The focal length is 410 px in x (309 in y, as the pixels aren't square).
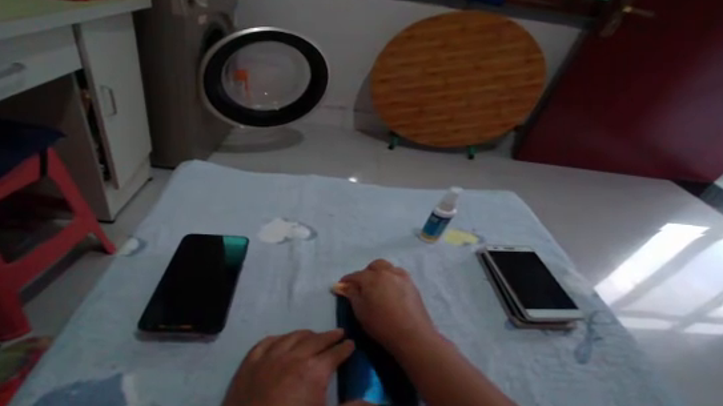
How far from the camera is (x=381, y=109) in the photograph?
1952 mm

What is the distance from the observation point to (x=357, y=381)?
394 millimetres

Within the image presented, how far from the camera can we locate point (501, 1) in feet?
6.338

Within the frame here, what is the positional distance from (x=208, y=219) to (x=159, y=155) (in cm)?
110.2

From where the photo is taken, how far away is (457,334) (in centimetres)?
46.5

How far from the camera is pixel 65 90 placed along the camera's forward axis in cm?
89.3

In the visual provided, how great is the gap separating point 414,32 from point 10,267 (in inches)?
69.29

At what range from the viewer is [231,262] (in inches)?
17.91

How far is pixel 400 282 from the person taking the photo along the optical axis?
415 mm

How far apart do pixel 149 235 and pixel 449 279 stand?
0.388 m

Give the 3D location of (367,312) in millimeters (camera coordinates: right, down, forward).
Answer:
(5, 136, 398)

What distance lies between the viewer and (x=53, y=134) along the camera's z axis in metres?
0.837

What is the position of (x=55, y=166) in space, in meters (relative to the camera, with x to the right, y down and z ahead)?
(-0.674, -0.108, 0.880)

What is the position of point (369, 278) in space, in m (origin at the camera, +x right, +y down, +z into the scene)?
(0.008, 0.100, 0.420)

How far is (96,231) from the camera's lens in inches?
42.46
